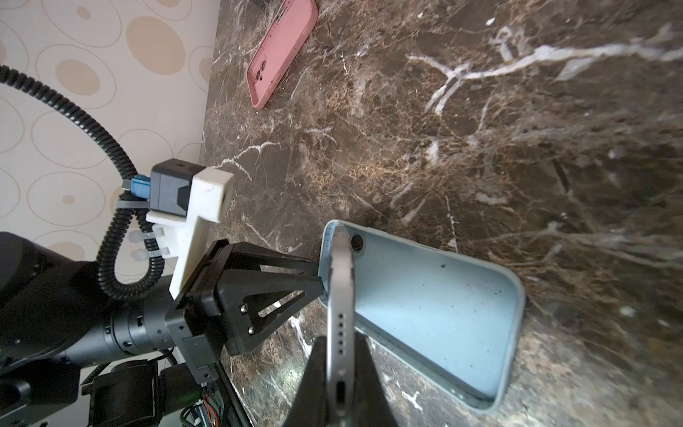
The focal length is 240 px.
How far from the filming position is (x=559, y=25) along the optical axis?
121 millimetres

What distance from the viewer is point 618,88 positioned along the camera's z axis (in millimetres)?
105

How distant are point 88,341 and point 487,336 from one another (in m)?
0.266

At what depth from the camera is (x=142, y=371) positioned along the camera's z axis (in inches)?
13.73

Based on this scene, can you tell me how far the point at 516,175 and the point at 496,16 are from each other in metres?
0.091

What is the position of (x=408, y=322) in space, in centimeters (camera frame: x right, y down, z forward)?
(4.6, 7.2, 16.6)

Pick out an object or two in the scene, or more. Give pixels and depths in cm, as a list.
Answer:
- pink case [283,52]: 31.3 cm

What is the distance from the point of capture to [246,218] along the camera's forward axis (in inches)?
14.30

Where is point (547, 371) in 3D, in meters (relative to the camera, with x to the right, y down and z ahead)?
(0.099, 0.072, 0.115)

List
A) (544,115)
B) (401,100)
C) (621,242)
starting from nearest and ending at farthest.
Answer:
(621,242) → (544,115) → (401,100)

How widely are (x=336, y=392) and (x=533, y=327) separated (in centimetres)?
11.3

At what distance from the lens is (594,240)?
107 millimetres

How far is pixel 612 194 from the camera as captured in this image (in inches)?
4.11

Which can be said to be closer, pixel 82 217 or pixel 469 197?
pixel 469 197

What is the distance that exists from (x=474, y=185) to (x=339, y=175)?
11.8cm

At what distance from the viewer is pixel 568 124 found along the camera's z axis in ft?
0.380

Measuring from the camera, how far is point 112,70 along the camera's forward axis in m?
0.490

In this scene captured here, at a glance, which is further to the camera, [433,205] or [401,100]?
[401,100]
